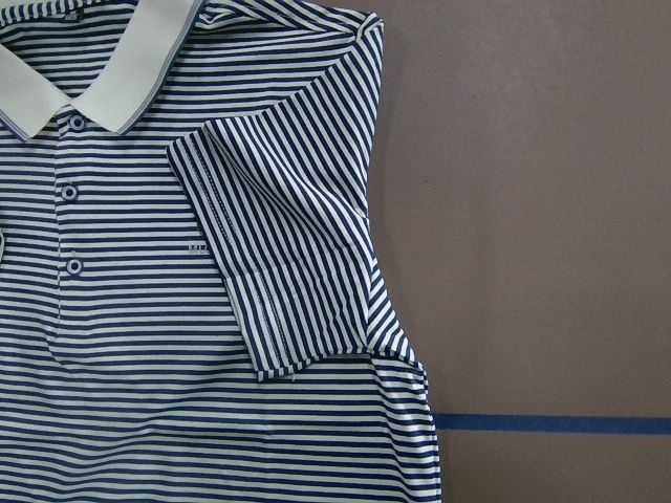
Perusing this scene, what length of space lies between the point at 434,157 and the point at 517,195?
56mm

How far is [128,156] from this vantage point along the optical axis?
0.33 metres

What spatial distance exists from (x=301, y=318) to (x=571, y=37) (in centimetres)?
24.5

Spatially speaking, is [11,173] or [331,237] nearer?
[331,237]

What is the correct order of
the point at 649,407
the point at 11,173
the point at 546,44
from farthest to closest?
the point at 11,173
the point at 546,44
the point at 649,407

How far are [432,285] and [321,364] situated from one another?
85 mm

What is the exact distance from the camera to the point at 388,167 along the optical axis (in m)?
0.31

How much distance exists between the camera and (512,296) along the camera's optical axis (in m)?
0.30

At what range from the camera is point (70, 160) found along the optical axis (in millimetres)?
323

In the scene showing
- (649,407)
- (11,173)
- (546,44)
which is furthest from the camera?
(11,173)

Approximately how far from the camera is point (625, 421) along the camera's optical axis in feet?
0.93

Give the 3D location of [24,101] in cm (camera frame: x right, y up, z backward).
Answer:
(-21.4, 10.2, -33.1)

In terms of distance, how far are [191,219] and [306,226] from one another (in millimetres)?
79

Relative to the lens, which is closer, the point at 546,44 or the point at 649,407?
the point at 649,407

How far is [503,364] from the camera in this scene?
29.4 cm

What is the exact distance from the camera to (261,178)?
0.982 feet

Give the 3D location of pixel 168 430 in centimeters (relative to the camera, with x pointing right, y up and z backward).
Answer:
(-10.6, -11.4, -30.6)

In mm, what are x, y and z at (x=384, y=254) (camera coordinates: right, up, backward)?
(30, -3, -308)

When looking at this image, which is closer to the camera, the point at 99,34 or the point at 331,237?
the point at 331,237

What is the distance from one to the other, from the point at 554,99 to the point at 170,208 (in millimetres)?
255

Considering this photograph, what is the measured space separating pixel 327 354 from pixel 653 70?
26.6 cm

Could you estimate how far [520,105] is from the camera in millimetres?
305

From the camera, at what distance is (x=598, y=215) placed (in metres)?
0.29
